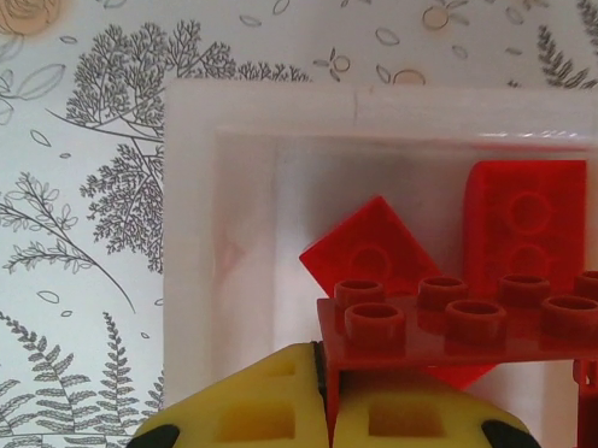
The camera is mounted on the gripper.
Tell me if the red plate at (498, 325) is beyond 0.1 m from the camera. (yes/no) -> no
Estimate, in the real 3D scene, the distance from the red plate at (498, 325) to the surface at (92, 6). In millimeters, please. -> around 172 mm
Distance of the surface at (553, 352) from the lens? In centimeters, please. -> around 6.6 cm
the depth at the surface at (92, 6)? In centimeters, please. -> around 16.8 cm
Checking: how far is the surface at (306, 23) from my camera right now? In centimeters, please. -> around 16.1 cm
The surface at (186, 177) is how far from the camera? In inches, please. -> around 3.6 in
